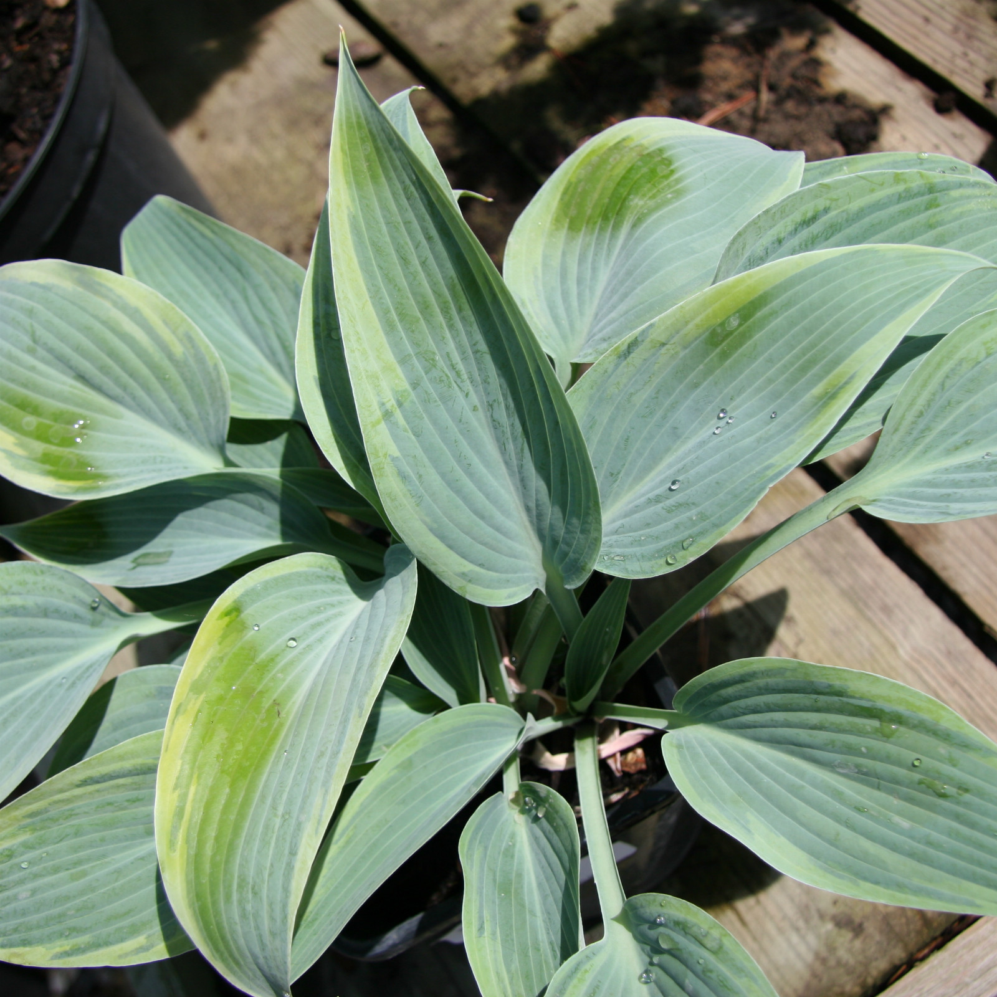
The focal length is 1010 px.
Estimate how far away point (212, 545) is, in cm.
38.4
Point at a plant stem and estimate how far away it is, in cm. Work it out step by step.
Location: (722, 581)
Edge pixels: (601, 693), (850, 481)
Apparent size = sqrt((850 - 601)^2 + (693 - 481)^2) = 327 px
True size ≈ 12.0 cm
Distance from the camera = focal length * true size / apparent size = 1010 * 12.0 / 327 = 37.1 cm
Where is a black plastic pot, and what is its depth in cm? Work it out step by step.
Location: (630, 830)
Edge pixels: (331, 946), (684, 802)
Apparent size = sqrt((684 - 331)^2 + (946 - 802)^2) = 381 px
True size ≈ 15.0 cm
Distance from the camera = focal length * true size / apparent size = 1010 * 15.0 / 381 = 39.8 cm
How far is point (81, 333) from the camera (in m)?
0.37
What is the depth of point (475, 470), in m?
0.31
